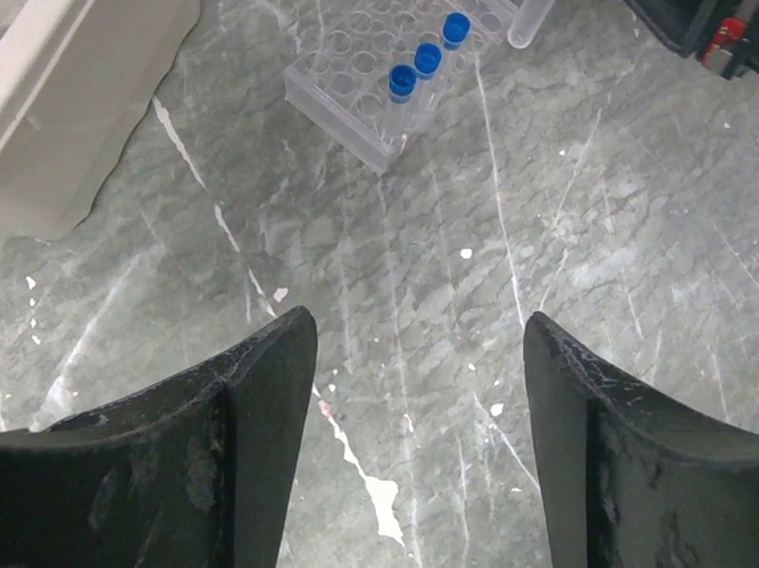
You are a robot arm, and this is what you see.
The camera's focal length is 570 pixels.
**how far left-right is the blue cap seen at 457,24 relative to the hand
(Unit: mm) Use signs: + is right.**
12

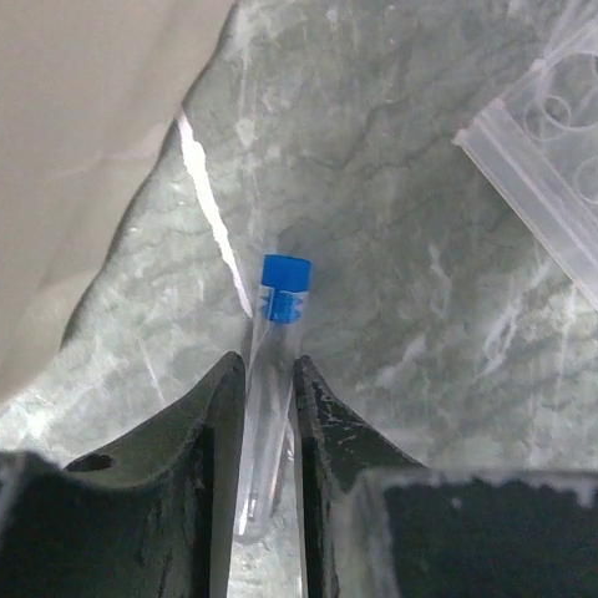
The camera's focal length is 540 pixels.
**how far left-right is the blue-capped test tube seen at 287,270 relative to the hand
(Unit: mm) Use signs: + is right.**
5

